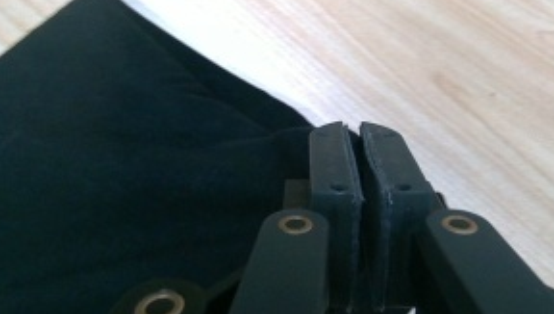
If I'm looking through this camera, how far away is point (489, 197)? Roughly 18 cm.
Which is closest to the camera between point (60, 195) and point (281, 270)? It looks like point (281, 270) is nearer.
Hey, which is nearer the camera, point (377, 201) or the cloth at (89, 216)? Looks like point (377, 201).
